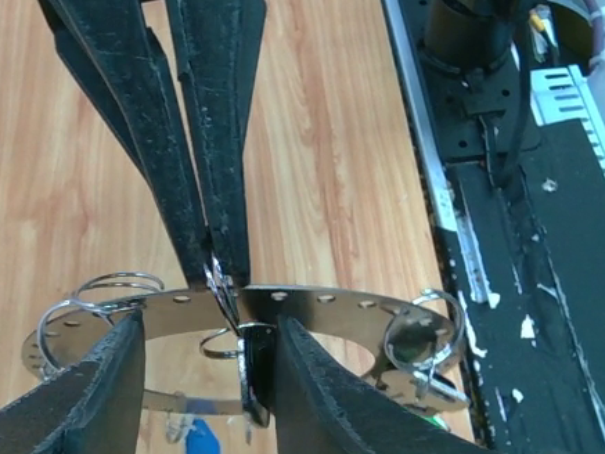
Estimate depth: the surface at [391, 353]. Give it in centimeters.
16.5cm
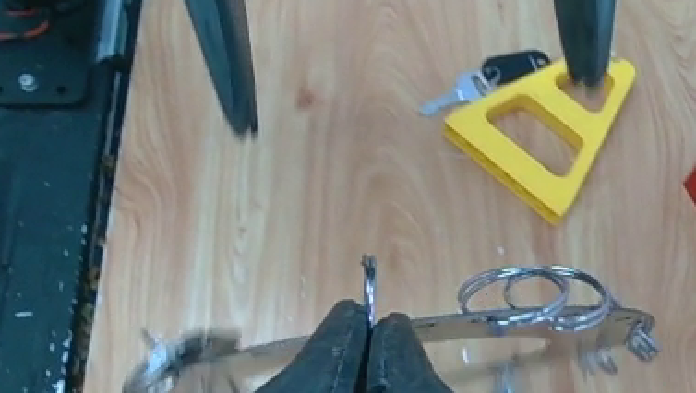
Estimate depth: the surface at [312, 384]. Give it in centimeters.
10.3cm
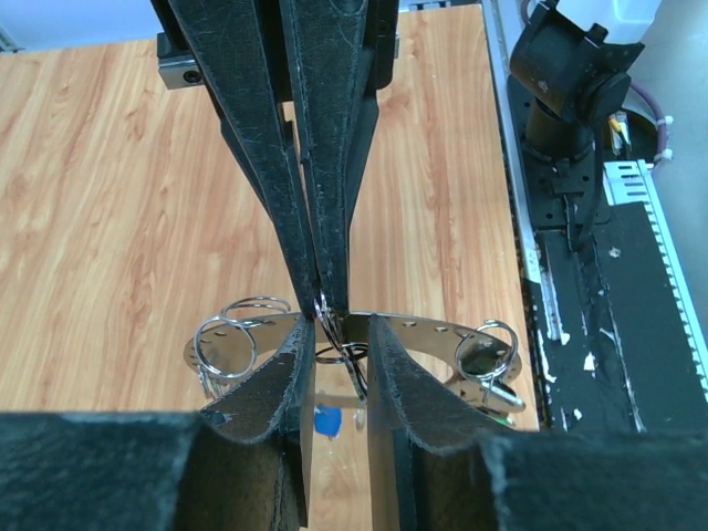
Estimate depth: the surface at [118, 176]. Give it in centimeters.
55.2cm
